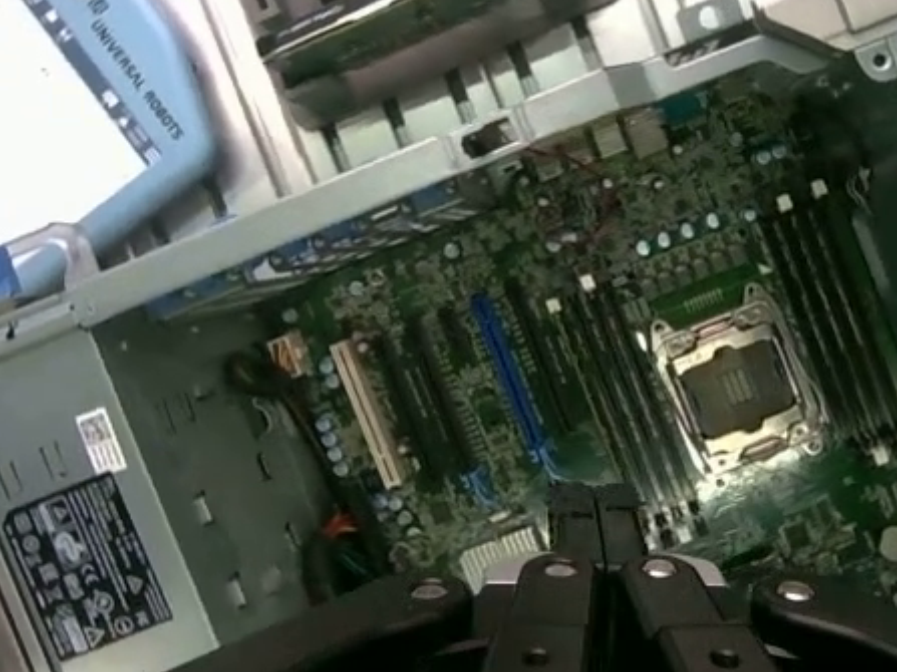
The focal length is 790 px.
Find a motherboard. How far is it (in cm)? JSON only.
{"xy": [653, 313], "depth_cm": 44.6}
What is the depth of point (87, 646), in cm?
31.1
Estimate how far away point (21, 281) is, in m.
0.32
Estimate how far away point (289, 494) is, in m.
0.41
